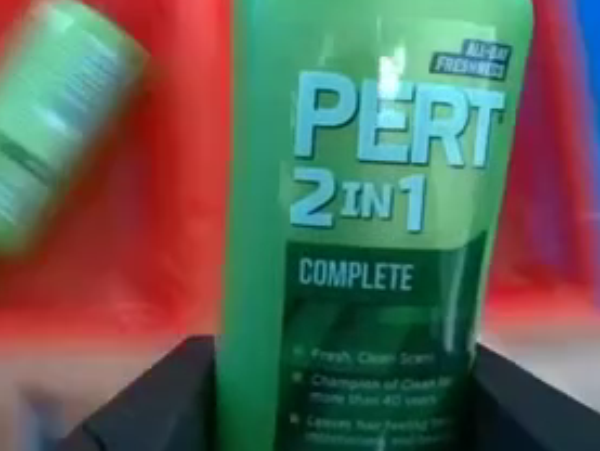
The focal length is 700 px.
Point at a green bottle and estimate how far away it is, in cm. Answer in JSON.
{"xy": [382, 14], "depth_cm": 7.3}
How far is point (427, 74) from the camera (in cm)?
7.4
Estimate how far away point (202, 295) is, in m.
0.174
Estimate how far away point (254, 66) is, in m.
0.079
